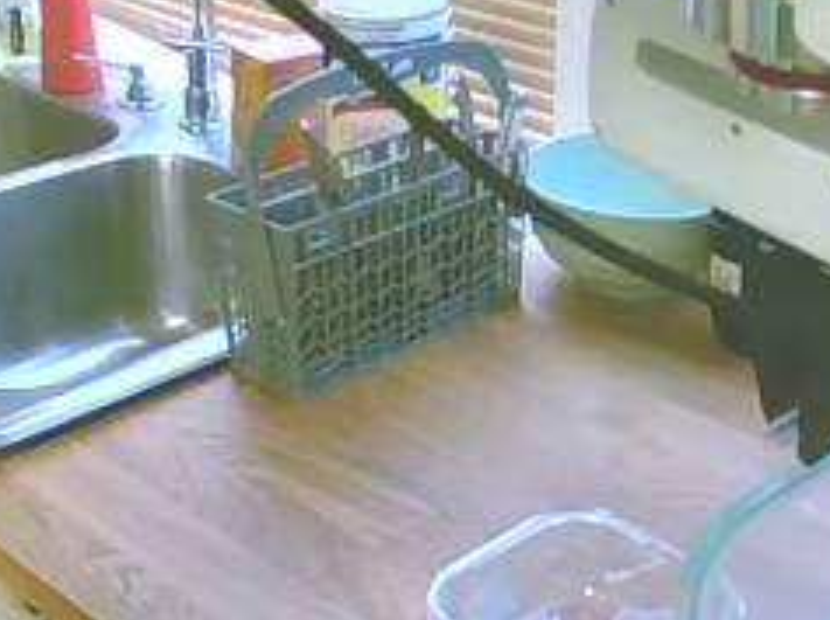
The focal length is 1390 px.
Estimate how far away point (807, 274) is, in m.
0.468
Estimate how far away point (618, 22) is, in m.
0.476
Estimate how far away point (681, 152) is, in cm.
48.0
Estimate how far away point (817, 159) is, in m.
0.429
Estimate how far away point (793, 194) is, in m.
0.445
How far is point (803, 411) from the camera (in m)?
0.503
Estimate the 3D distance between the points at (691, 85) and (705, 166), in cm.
2.8
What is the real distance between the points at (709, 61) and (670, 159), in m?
0.044
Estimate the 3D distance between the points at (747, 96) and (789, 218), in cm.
4.2
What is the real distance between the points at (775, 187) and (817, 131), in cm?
3.0
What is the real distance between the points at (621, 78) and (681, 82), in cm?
3.1
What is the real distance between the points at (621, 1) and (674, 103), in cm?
3.8
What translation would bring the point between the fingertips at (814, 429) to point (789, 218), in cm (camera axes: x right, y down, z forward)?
-2.4, -7.0, -6.8
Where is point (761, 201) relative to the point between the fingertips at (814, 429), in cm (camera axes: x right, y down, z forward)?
-3.2, -7.6, -6.2
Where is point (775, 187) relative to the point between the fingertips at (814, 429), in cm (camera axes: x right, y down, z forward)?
-2.9, -8.0, -7.1
